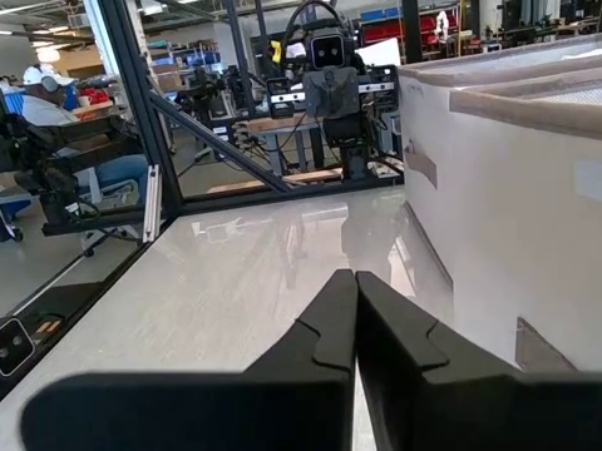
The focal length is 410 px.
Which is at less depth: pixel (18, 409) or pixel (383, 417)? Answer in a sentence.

Between pixel (18, 409) and pixel (383, 417), the one more in the foreground is pixel (383, 417).

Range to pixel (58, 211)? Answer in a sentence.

Relative to the camera, pixel (58, 211) sits at a depth of 86.9 cm.

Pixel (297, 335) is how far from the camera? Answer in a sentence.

From the lens, pixel (297, 335) is about 7.0 cm away.

